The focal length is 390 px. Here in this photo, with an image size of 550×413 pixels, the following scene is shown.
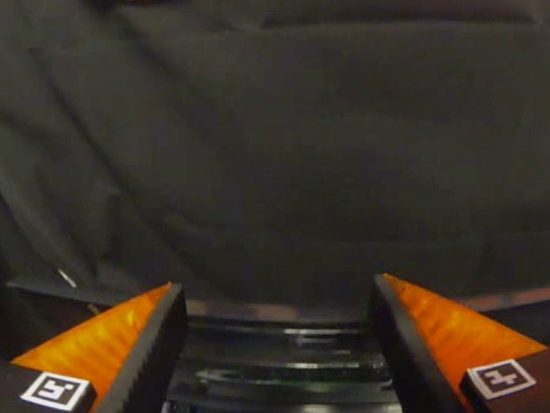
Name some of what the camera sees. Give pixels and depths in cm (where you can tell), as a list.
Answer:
- black cloth wall (264,141): 50.0 cm
- dark lid (276,358)

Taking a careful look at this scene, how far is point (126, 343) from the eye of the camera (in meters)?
0.111

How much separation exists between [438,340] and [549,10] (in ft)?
1.431

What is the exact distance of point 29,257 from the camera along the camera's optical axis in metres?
0.673

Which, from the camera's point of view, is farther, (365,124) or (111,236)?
(111,236)

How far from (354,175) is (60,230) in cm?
56.1

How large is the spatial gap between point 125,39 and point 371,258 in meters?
0.521

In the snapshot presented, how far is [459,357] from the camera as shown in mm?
95

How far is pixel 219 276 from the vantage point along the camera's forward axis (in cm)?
72.9

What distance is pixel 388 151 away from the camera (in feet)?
1.556

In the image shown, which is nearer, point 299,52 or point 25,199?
point 299,52

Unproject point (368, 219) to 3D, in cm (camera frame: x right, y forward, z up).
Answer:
(13.6, 55.9, -2.6)

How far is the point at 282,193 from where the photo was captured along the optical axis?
1.822 feet

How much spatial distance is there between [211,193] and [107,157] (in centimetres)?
18.8

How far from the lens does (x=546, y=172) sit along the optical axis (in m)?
0.452

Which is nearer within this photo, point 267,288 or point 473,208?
point 473,208

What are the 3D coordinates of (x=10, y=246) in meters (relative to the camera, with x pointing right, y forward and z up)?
(-0.518, 0.639, -0.125)

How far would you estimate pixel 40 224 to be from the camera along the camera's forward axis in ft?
2.121
